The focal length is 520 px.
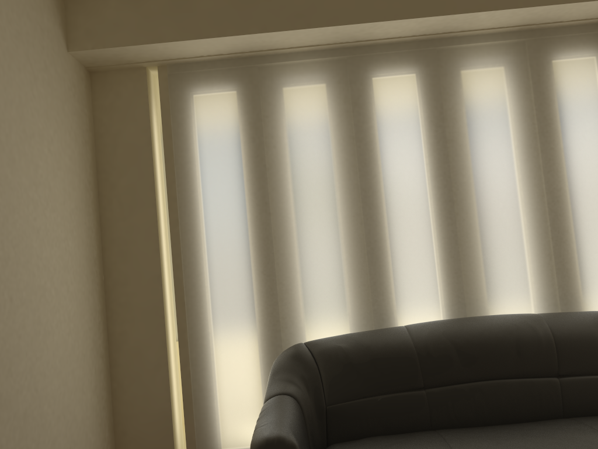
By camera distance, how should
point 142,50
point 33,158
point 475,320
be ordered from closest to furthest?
point 33,158, point 475,320, point 142,50

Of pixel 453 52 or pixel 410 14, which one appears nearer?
pixel 410 14

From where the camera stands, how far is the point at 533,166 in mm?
3102

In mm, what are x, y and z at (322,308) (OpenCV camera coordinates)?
(136, 499, 3064)

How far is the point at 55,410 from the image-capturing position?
240cm

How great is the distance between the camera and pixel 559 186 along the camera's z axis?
10.1 ft

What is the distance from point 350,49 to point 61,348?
2319 millimetres

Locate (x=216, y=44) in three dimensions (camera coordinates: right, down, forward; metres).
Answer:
(-0.48, -1.04, 2.98)

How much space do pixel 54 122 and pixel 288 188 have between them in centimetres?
131

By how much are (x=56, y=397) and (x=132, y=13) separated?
2.06 m

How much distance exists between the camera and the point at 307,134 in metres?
3.13

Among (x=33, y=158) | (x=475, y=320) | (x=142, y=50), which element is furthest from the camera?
(x=142, y=50)

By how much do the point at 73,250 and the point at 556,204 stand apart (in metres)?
2.76

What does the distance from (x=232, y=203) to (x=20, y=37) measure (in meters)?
1.36

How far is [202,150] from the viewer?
3.14 metres

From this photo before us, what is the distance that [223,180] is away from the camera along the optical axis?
3.12 metres

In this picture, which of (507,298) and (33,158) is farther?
(507,298)

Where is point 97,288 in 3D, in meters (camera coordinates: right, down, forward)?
(-1.17, 0.37, 3.01)

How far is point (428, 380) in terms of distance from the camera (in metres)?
2.61

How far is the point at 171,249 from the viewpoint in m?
3.12

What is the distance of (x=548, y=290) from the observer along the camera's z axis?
305cm

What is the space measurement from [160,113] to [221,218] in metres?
1.50

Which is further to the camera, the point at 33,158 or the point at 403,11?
the point at 403,11
